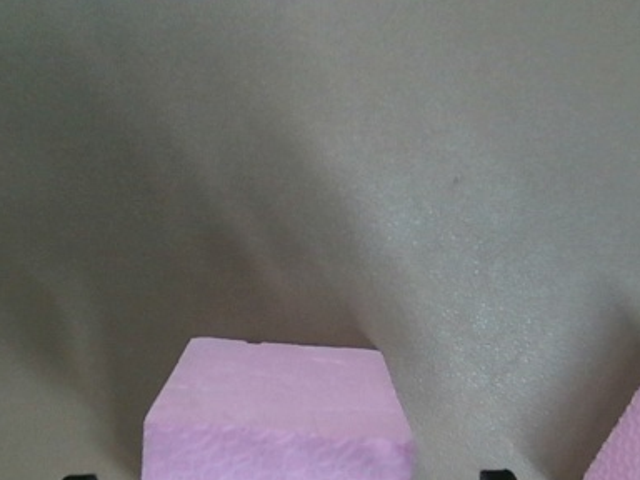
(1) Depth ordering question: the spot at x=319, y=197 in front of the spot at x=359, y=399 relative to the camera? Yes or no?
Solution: No.
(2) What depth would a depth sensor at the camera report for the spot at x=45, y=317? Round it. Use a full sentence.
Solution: In camera coordinates, the spot at x=45, y=317 has a depth of 20 cm.
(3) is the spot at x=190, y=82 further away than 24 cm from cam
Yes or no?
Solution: No.
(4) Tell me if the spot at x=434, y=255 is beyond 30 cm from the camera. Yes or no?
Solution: No.
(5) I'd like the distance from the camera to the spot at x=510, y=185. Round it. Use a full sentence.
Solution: From the viewpoint of this photo, the spot at x=510, y=185 is 20 cm away.
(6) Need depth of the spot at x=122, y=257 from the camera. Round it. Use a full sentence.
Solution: The camera sees the spot at x=122, y=257 at a depth of 19 cm.
